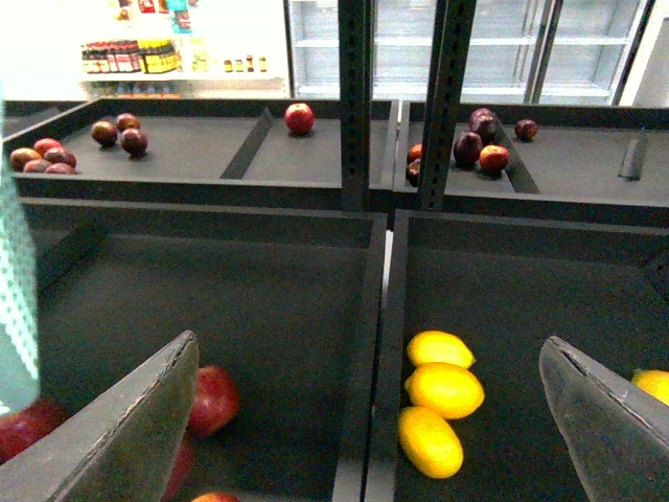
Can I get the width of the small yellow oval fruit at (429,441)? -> Roughly 5.8 centimeters.
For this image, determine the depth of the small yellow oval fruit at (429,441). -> About 44.6 centimeters.
